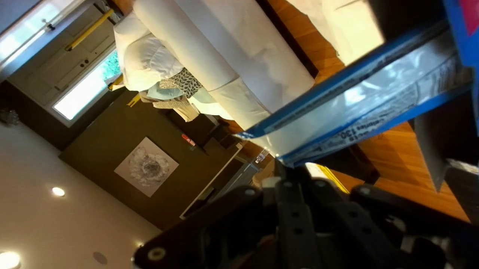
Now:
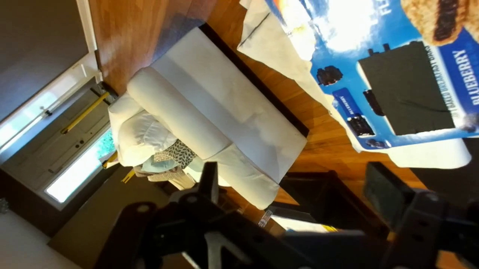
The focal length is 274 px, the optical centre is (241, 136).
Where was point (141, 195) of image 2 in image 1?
[147, 121]
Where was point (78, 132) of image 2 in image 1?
[83, 51]
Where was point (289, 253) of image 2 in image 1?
on the gripper
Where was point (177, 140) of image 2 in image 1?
[183, 69]
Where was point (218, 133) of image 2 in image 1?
[225, 65]
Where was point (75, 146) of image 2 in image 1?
[79, 65]
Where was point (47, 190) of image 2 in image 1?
[55, 107]
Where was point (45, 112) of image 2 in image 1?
[48, 25]
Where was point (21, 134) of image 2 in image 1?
[24, 47]
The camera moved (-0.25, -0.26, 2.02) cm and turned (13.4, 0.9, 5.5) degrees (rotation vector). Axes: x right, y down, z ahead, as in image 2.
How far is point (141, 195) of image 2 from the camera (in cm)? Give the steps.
Match in image 1: (147, 121)
Lens distortion: small
Corrected for the turn = (147, 121) rotated by (-13.4, -0.9, -5.5) degrees = (142, 195)
Parallax in x = 142 - 141 = 1 px, too small to triangulate
Estimated depth ≈ 488.3 cm
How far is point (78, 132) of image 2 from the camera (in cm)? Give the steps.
Match in image 1: (83, 51)
Lens distortion: small
Corrected for the turn = (83, 51) rotated by (-13.4, -0.9, -5.5) degrees = (79, 132)
Parallax in x = 79 - 78 = 1 px, too small to triangulate
Estimated depth ≈ 492.5 cm
